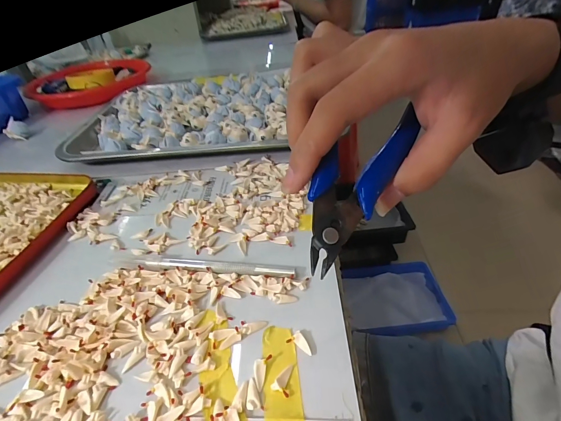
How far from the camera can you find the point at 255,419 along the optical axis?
6.31 inches

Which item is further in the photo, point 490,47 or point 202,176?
point 202,176

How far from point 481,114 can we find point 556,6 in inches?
68.97

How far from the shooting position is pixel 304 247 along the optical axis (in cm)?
25.0

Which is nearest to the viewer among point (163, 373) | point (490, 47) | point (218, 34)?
point (490, 47)

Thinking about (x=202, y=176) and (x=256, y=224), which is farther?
(x=202, y=176)

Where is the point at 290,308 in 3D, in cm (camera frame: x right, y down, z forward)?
(0.7, 6.6, 21.1)

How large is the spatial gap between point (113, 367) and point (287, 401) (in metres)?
0.107

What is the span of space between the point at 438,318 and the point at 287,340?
0.929m

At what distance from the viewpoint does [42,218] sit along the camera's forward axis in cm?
29.5

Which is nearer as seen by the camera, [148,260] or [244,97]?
[148,260]

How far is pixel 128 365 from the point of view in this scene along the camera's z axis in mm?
188

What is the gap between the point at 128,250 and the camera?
26.9 cm

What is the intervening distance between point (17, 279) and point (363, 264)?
40.36 inches

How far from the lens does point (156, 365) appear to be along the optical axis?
0.184 m

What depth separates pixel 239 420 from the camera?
157 mm

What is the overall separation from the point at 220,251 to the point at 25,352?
138 mm

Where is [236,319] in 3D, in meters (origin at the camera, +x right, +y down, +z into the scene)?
(-0.029, 0.072, 0.208)

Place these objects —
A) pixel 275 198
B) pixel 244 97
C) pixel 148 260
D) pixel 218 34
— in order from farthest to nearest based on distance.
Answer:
pixel 218 34
pixel 244 97
pixel 275 198
pixel 148 260

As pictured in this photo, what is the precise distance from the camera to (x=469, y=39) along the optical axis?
158 millimetres

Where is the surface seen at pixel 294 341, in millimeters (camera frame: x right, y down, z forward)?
(9, 78, 189)

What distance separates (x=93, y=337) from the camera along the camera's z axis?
19.5 cm

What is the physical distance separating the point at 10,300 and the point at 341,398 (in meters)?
0.255
